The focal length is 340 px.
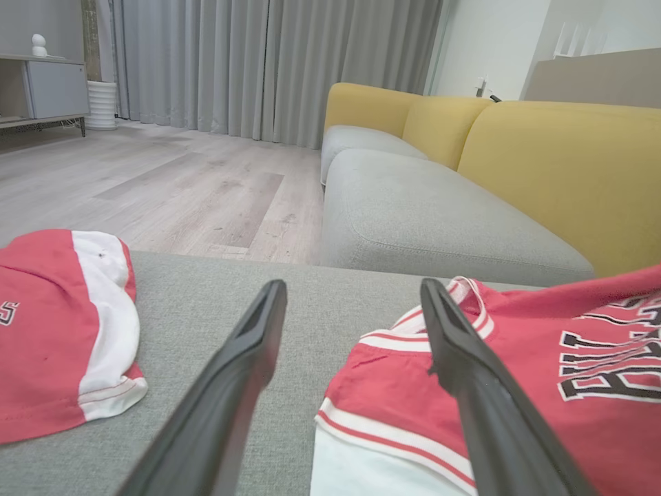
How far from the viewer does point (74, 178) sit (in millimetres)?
1657

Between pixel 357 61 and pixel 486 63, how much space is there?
1.535m

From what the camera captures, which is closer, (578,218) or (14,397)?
(14,397)

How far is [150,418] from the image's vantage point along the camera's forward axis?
0.630 ft

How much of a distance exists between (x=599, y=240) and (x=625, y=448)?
0.742m

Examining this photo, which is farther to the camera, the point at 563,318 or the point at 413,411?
the point at 563,318

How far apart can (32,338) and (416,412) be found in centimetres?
24.0

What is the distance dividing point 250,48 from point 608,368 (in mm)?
3699

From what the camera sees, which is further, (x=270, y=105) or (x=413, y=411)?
(x=270, y=105)

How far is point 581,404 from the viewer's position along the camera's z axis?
171 millimetres

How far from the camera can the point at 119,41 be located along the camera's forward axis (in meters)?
3.157

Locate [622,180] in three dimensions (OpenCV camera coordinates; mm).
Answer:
(642, -149, 689)

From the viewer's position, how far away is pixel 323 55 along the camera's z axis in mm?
3247

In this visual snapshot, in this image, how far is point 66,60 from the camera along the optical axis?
2.197 meters

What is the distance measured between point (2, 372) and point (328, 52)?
360.6 cm

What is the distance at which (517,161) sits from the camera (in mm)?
1102

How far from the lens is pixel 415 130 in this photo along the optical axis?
2.324m

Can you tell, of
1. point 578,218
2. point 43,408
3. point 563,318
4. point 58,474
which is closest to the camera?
point 58,474

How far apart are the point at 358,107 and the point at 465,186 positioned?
195.9cm

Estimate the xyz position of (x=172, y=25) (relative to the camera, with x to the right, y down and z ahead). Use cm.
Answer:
(-141.5, -199.7, 312.4)

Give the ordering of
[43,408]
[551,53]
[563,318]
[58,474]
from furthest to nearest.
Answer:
[551,53]
[563,318]
[43,408]
[58,474]

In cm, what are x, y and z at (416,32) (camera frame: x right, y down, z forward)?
(81.7, -203.3, 317.4)

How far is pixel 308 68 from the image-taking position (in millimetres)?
3287
